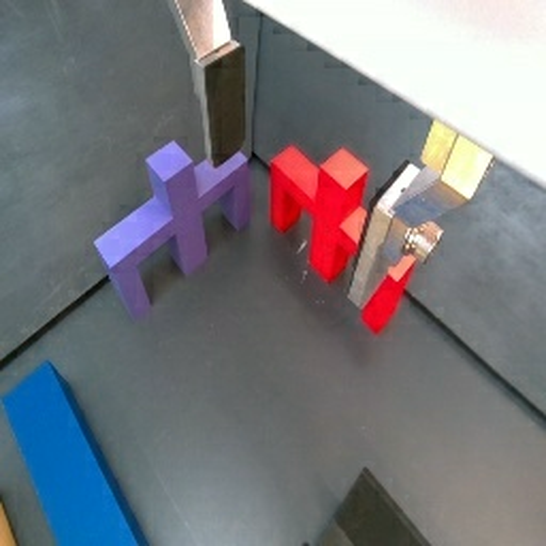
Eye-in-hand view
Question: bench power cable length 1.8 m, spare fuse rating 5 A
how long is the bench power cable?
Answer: The bench power cable is 1.8 m long.

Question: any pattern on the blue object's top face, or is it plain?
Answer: plain solid blue

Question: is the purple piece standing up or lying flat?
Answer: standing upright

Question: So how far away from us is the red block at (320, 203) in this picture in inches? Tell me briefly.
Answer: About 12.0 inches.

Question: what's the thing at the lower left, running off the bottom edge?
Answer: It's a long blue block with flat faces.

